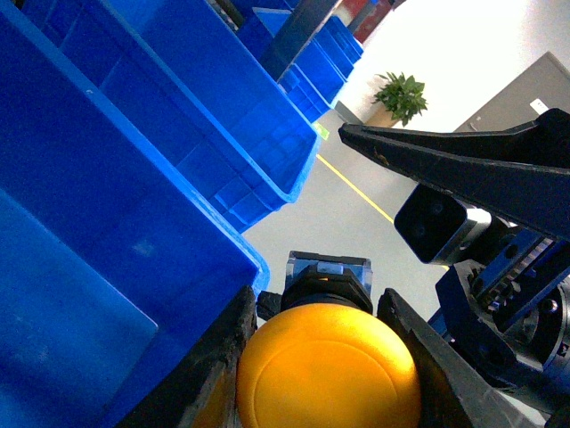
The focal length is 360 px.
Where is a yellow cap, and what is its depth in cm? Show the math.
Location: (323, 366)
Edge pixels: (239, 365), (414, 365)
Span in the image = 414 − 239 = 175 px
Real span ≈ 3.6 cm
Distance from the camera = focal length × real span ÷ span in the image = 360 × 3.6 ÷ 175 = 7.4 cm
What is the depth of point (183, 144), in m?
0.455
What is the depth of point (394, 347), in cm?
7.2
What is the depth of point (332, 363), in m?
0.070
